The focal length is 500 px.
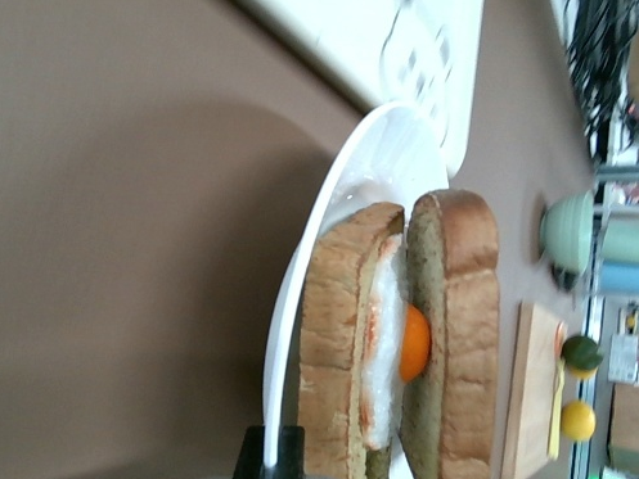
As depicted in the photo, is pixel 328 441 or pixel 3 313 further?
pixel 328 441

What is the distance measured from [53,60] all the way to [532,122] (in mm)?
651

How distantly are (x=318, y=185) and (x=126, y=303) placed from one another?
122 millimetres

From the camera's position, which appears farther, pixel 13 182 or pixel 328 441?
pixel 328 441

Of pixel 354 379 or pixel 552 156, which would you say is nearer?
pixel 354 379

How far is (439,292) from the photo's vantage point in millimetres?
181

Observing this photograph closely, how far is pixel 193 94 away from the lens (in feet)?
0.605

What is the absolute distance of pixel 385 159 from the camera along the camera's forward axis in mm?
226

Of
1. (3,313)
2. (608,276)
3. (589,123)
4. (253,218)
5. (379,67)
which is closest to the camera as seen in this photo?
(3,313)

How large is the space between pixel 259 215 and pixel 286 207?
0.020 m

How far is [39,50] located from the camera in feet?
0.452

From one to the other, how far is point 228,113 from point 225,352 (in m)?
0.096

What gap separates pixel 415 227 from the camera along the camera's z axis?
0.654 feet

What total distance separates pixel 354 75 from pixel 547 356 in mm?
641

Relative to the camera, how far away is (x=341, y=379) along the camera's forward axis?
15.2cm

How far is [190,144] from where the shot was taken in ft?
0.604

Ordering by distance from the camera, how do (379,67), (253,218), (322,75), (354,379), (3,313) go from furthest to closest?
(379,67)
(322,75)
(253,218)
(354,379)
(3,313)

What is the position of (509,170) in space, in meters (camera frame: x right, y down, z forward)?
(0.218, -0.079, 0.582)

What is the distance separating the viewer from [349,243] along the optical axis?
15.9 cm

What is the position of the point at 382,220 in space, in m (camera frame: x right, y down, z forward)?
(0.023, -0.007, 0.188)

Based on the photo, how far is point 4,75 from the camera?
0.427ft

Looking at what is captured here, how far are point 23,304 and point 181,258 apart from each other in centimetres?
5.8

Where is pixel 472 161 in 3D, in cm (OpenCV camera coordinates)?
(14.0, -7.2, 46.6)
